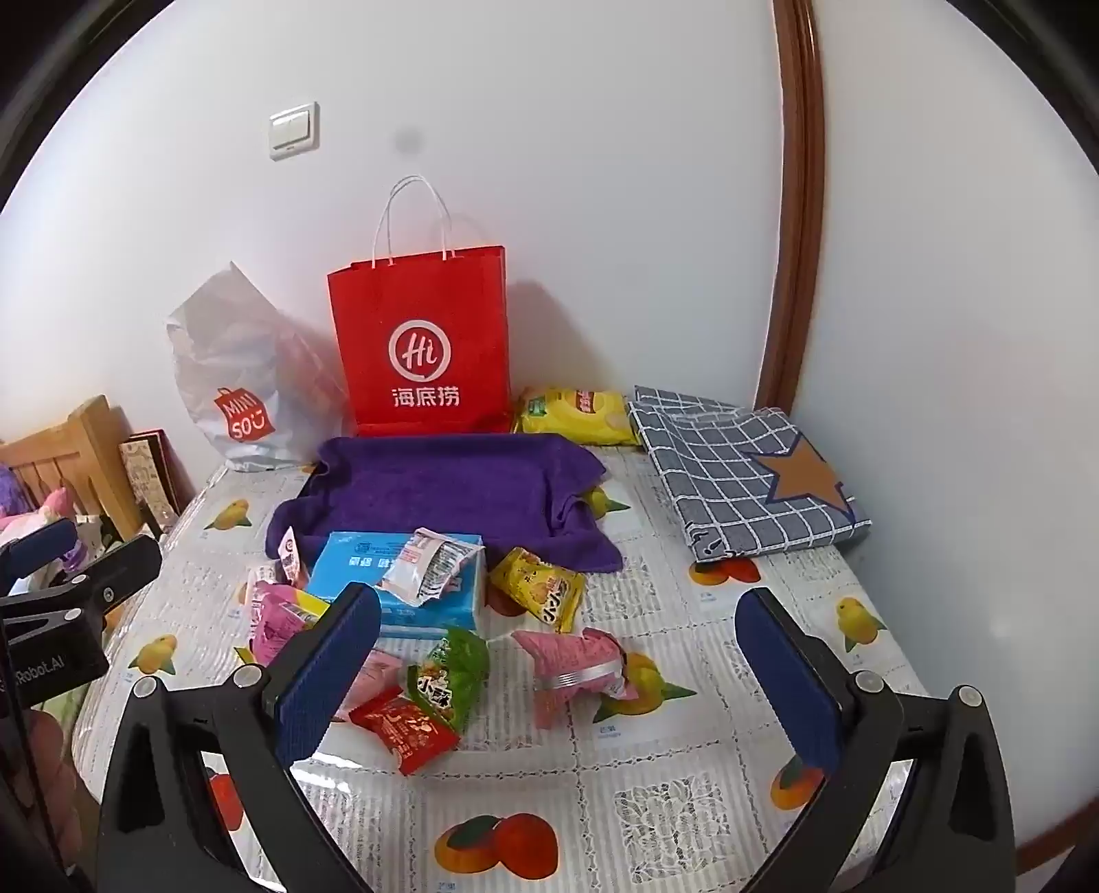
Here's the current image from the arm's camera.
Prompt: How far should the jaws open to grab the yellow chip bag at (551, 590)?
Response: Around 46 mm

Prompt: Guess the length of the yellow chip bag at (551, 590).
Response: Around 84 mm

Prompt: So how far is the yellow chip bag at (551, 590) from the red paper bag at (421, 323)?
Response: Around 351 mm

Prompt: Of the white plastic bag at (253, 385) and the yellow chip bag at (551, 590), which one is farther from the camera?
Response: The white plastic bag

